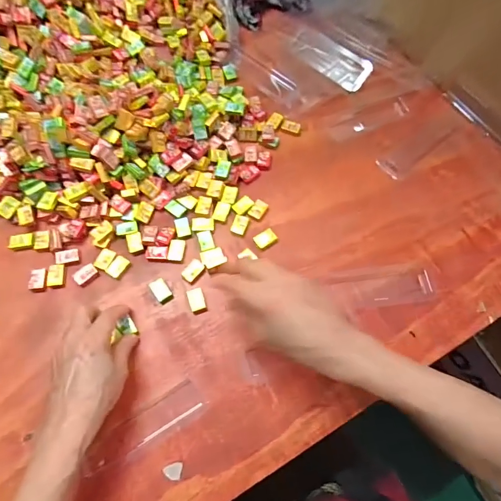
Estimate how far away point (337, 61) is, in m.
0.55
